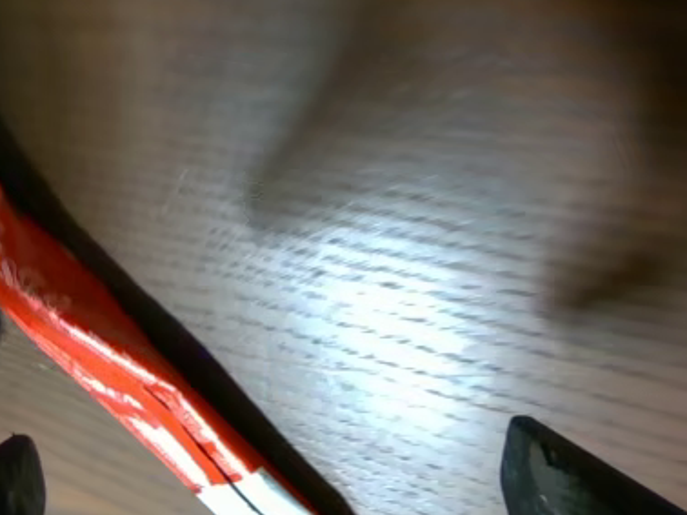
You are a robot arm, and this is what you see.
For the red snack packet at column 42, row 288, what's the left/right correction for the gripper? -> Left 49 millimeters.
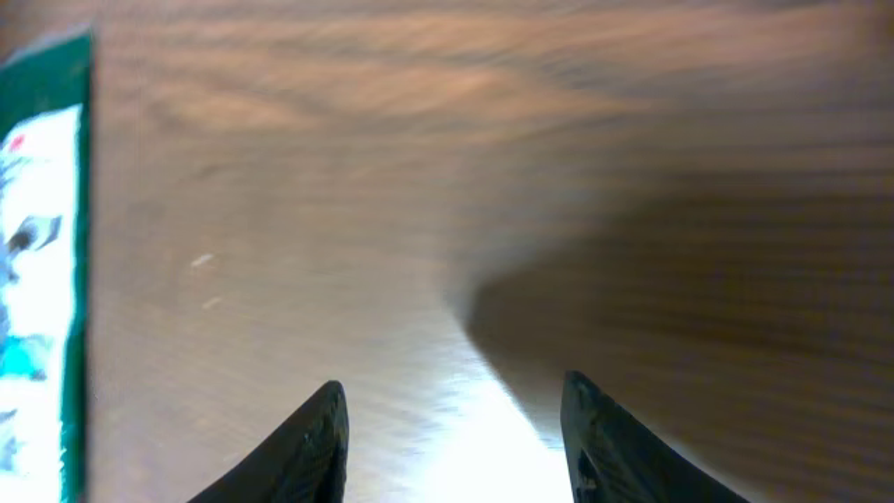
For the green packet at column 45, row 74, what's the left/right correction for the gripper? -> Left 214 millimeters.
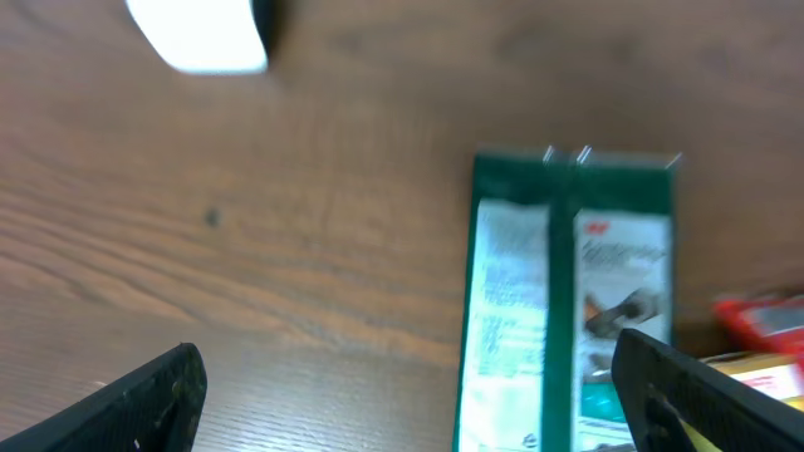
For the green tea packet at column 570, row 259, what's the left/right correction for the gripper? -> Right 117 millimeters.
